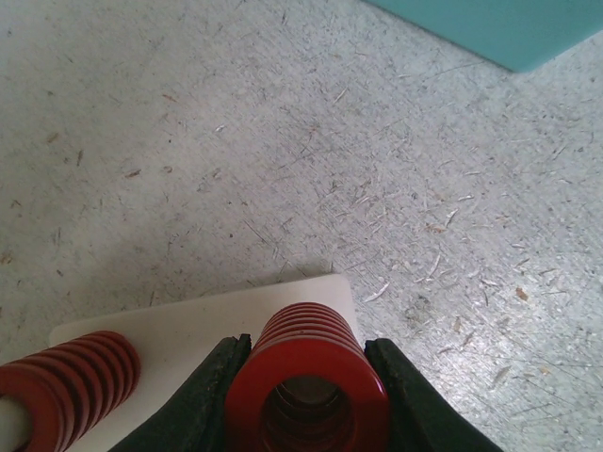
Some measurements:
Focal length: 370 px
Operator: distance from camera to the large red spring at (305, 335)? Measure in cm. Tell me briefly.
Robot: Maybe 7.4cm.
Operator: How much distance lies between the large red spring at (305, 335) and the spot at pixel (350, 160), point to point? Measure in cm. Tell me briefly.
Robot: ~10.7cm
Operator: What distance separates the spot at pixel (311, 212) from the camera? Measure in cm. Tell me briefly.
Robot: Close to 16.3cm.
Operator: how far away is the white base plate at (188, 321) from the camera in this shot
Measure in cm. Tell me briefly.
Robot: That's 15.4cm.
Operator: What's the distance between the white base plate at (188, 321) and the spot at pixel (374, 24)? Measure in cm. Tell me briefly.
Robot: Close to 15.8cm.
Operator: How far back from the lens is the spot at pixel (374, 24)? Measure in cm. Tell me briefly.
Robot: Around 17.1cm.
